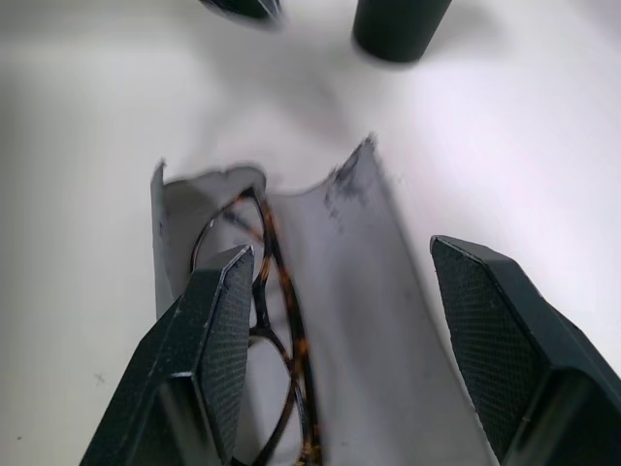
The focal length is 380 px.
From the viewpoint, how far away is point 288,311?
0.594 ft

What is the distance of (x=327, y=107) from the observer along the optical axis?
0.845 ft

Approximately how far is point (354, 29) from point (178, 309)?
292 millimetres

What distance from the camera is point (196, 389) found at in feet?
0.197

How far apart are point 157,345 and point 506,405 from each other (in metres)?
0.061

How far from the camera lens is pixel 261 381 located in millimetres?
165

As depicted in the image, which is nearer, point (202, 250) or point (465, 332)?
point (465, 332)

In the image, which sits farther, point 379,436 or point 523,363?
point 379,436

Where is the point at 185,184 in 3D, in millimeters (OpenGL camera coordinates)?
(-63, 25, -202)

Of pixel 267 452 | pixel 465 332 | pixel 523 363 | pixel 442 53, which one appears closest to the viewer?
pixel 523 363

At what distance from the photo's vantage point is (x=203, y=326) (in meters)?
0.066

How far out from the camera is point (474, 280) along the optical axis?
0.258 ft

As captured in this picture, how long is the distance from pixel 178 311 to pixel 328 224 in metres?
0.144

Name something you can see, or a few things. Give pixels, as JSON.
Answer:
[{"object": "glasses", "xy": [279, 330]}]

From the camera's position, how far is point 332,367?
17.1 cm

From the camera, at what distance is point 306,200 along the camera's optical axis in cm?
21.3

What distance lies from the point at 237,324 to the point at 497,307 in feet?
0.169

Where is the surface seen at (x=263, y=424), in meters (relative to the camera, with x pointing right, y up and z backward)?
(-0.017, -0.079, -0.156)
